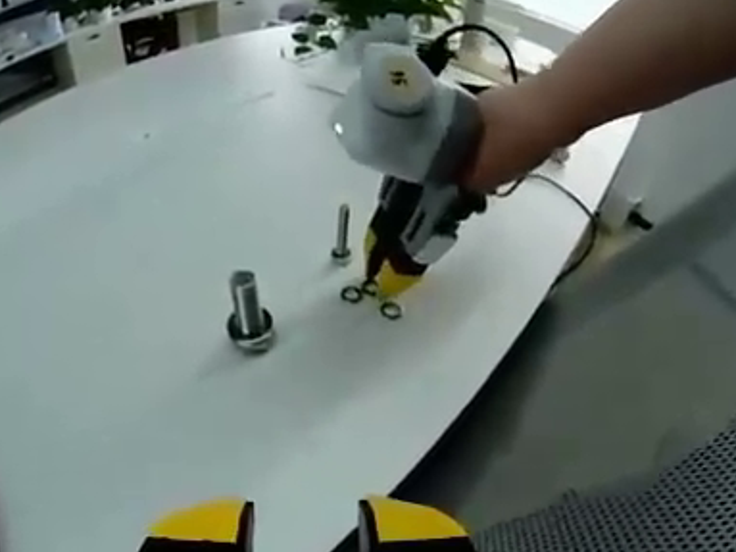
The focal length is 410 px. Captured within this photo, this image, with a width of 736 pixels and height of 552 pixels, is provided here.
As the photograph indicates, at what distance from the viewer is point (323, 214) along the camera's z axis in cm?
43.1

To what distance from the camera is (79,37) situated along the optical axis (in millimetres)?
1966

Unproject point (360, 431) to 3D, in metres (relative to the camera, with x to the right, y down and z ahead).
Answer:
(-0.003, 0.106, 0.265)

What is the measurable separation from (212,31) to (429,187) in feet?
11.734

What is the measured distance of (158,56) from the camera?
0.977 meters

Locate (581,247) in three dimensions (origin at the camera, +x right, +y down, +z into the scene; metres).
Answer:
(0.284, -0.044, 0.487)

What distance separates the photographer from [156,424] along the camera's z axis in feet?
0.805

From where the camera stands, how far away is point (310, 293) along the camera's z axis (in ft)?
1.144

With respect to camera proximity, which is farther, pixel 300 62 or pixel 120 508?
pixel 300 62

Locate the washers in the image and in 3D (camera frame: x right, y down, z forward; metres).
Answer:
(356, 293), at (-0.010, 0.015, 0.354)

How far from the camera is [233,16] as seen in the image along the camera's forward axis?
2821 mm

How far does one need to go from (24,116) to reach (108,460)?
0.990 m

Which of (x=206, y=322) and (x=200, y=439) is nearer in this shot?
(x=200, y=439)

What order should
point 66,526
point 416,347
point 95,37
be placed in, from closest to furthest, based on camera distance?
1. point 66,526
2. point 416,347
3. point 95,37

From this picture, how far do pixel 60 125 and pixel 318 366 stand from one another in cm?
76.7

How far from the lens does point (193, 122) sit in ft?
1.957

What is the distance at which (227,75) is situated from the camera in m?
0.792

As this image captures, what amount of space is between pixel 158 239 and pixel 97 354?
0.148 m

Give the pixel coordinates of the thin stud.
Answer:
(341, 227)
